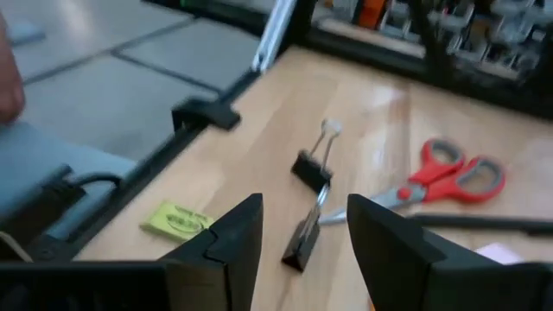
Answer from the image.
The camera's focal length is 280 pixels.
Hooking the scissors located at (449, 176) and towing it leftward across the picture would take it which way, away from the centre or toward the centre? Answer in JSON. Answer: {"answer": "toward the centre"}
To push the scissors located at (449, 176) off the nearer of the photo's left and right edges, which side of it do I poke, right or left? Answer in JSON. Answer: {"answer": "left"}
